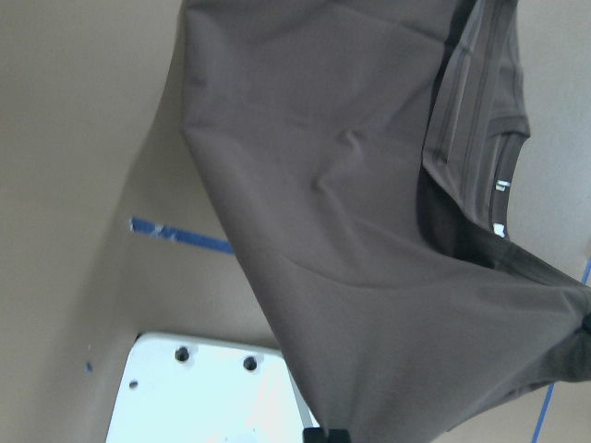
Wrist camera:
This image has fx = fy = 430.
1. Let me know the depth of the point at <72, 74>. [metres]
Around 0.312 m
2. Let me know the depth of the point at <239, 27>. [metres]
Around 0.352 m
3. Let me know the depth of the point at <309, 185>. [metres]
Around 0.375 m
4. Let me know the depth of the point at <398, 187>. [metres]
Around 0.423 m
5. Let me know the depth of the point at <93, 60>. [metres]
Around 0.316 m
